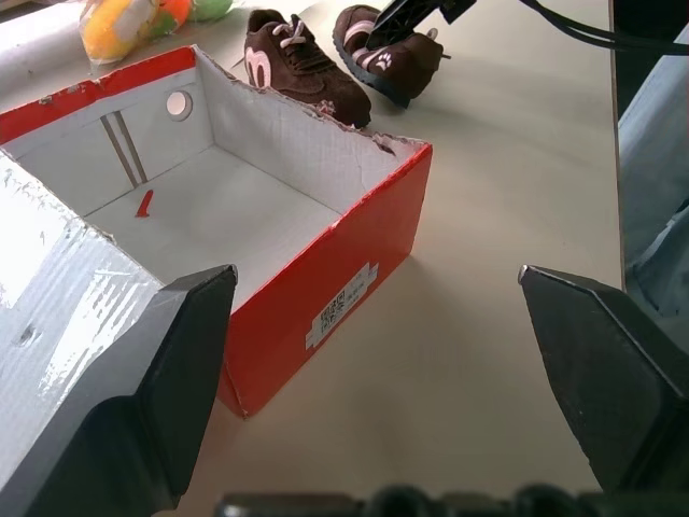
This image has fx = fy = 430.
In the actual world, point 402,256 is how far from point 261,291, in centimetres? 10.4 centimetres
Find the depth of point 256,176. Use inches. 10.8 inches
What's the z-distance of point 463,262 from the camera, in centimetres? 21.9 centimetres
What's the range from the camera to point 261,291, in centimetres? 12.6 centimetres
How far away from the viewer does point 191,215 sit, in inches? 9.8 inches
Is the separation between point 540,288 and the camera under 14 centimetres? yes
